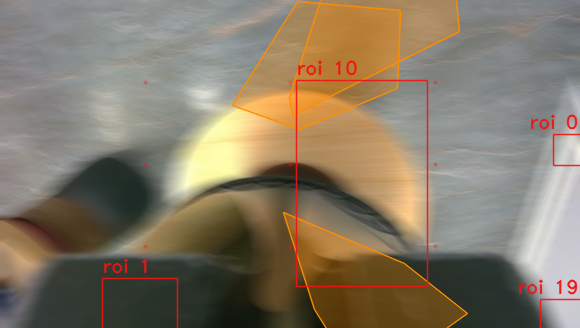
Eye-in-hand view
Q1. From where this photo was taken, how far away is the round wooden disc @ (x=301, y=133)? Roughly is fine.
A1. 139 millimetres

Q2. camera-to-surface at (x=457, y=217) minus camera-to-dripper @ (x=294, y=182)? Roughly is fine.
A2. 177 millimetres

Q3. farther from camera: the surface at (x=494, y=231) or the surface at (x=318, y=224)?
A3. the surface at (x=494, y=231)

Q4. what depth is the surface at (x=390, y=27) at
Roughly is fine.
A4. 232 millimetres

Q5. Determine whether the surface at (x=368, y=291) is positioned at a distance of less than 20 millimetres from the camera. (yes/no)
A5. no

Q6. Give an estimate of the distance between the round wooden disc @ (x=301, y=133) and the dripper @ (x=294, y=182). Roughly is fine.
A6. 36 millimetres

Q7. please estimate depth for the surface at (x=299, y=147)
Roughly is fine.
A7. 140 millimetres

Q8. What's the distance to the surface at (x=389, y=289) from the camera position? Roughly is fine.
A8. 32 millimetres

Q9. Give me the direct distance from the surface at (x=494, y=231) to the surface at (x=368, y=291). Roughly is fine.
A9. 325 millimetres

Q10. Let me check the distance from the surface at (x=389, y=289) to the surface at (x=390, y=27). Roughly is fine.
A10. 244 millimetres

